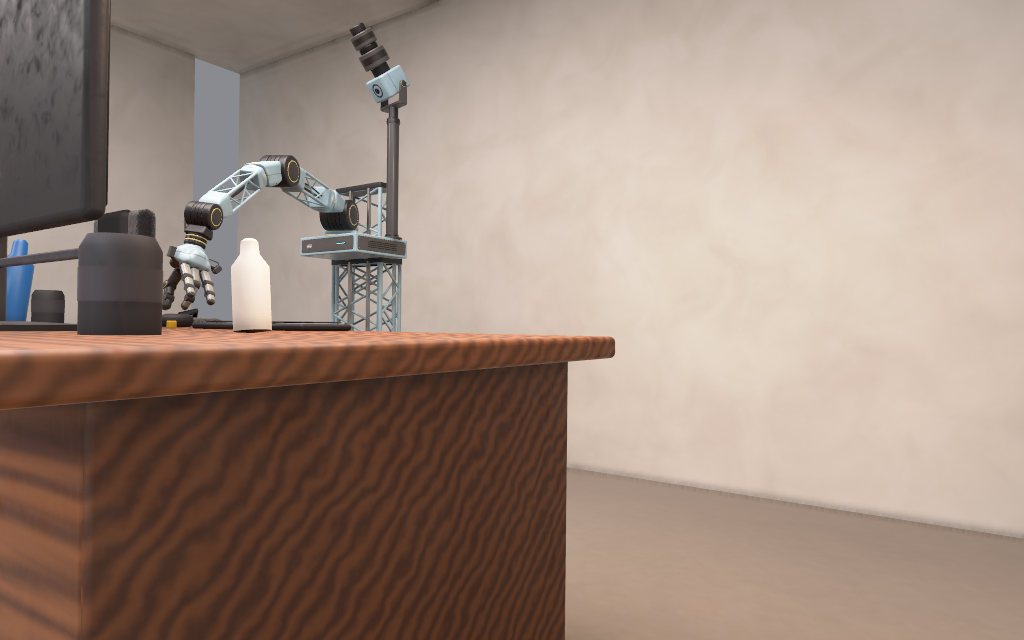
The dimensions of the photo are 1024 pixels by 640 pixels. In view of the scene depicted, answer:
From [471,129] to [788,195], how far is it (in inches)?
73.70

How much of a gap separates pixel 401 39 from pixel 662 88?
6.265ft

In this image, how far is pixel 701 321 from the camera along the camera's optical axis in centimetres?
299.9

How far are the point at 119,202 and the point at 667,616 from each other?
4426 mm

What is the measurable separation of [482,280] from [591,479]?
4.315 ft

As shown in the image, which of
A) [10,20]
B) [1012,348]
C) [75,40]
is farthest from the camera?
[1012,348]

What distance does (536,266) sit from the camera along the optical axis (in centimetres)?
352.5

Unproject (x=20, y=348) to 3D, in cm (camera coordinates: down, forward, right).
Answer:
(2.1, 47.6, -36.9)

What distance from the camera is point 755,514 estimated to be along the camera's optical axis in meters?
2.58

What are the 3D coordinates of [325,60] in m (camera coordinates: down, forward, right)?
(-1.870, 4.562, -1.344)

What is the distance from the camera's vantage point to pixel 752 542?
224.4 cm

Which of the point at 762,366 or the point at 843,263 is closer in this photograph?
the point at 843,263

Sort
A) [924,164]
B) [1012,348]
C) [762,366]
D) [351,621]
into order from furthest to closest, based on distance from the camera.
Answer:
[762,366] > [924,164] > [1012,348] > [351,621]

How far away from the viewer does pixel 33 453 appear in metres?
0.63

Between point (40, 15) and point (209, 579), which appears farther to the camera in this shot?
point (40, 15)

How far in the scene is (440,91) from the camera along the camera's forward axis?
155.11 inches

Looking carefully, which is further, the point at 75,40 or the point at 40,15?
the point at 40,15

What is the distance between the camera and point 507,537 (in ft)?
3.64

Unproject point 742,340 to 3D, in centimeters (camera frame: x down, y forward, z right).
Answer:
(9.4, 289.1, 105.3)

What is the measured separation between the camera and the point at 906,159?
2.54 metres

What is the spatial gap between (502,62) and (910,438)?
2.81 metres

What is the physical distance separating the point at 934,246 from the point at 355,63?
3.65 m

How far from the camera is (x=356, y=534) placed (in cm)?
82.4
